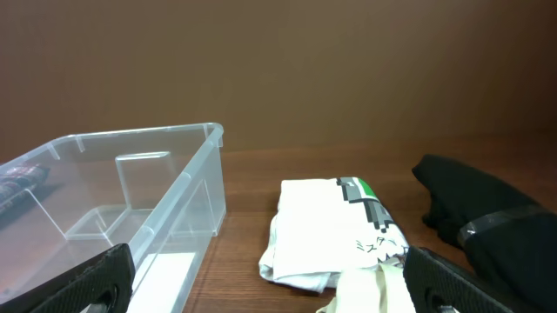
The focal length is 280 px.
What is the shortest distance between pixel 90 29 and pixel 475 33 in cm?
72.9

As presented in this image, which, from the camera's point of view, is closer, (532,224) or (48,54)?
(532,224)

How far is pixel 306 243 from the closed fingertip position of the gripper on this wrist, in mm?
232

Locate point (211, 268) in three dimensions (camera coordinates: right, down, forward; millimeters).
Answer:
(-79, 137, 342)

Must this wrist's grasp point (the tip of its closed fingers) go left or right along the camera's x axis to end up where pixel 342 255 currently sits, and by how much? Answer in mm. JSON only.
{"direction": "right", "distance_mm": 73}

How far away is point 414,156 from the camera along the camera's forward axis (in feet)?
1.758

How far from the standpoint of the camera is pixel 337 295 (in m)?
0.275

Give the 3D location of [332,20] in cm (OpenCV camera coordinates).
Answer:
(10.4, -24.6, 51.1)

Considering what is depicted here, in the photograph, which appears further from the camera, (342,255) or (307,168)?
(307,168)

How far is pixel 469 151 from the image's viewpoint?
0.528m

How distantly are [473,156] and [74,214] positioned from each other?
0.684 meters

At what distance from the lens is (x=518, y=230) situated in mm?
250

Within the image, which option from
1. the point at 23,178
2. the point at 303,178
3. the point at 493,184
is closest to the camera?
the point at 493,184

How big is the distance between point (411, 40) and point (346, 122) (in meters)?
0.191

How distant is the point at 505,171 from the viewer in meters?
0.457

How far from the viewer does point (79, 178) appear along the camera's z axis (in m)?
0.457

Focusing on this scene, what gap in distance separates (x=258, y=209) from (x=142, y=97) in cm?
37.9

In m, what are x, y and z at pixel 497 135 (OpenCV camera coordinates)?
(0.459, -0.042, 0.579)

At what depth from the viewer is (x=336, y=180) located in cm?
43.5

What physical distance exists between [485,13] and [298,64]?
1.103ft

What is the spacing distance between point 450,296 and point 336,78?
0.526 metres

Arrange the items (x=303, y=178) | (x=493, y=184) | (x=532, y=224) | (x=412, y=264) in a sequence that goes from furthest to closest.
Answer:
(x=303, y=178) → (x=493, y=184) → (x=532, y=224) → (x=412, y=264)

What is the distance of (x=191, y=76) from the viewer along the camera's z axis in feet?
1.906

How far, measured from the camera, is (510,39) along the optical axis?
0.503 m

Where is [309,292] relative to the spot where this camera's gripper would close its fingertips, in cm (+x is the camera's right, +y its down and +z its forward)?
(3.6, 11.0, 20.2)

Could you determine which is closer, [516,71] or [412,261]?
[412,261]

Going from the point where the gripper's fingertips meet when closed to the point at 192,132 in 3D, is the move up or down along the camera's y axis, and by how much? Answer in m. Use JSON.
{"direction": "up", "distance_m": 0.070}
